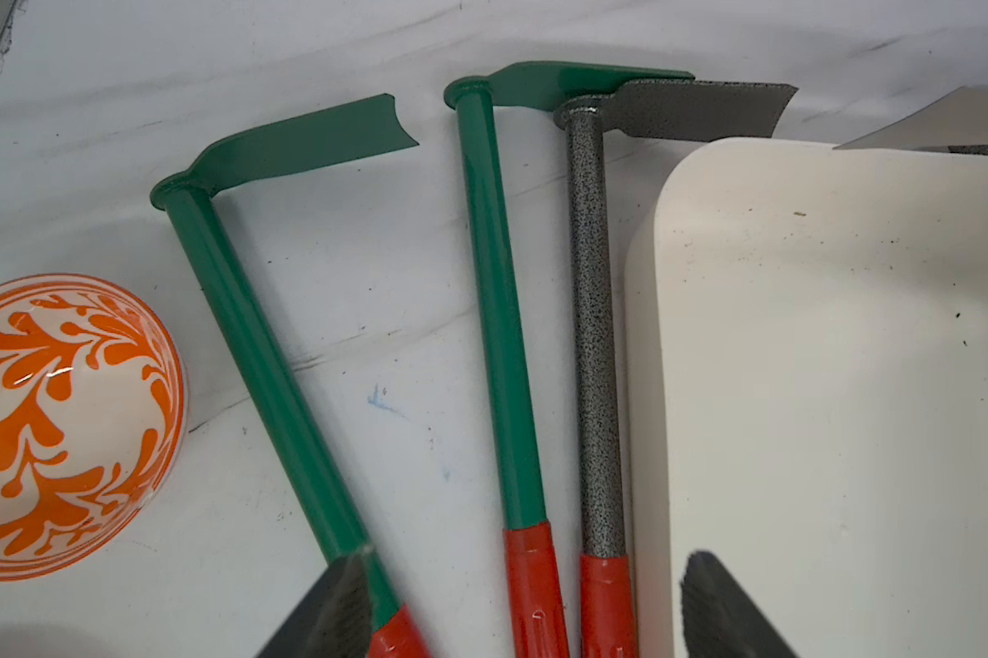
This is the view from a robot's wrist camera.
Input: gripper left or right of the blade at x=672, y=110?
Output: left
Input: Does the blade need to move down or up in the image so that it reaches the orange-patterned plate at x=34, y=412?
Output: down
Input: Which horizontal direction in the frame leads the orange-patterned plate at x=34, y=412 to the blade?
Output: right
